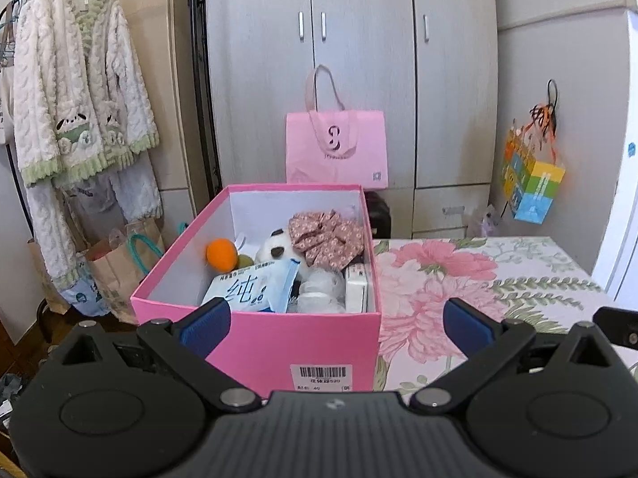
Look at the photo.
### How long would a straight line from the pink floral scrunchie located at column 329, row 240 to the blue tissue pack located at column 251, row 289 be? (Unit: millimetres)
about 112 millimetres

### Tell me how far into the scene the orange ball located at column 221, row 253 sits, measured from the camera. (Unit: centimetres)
about 39.1 centimetres

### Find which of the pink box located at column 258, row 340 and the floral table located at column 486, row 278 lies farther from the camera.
the floral table

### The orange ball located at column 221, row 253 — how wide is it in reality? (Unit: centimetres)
about 4.1 centimetres

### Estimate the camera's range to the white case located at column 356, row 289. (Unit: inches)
about 13.3 inches

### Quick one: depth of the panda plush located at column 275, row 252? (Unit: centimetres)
about 39.7 centimetres

